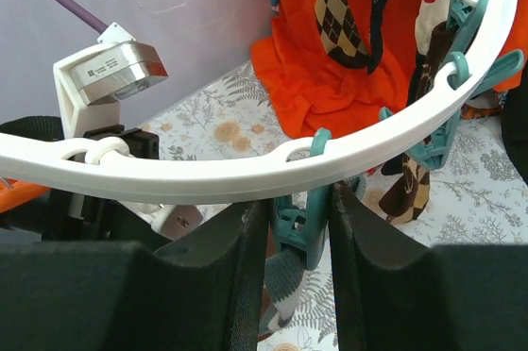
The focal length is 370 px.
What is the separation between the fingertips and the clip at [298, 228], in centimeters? 2.9 centimeters.
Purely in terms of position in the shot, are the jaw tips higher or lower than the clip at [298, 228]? Higher.
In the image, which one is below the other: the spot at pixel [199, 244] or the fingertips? The spot at pixel [199, 244].
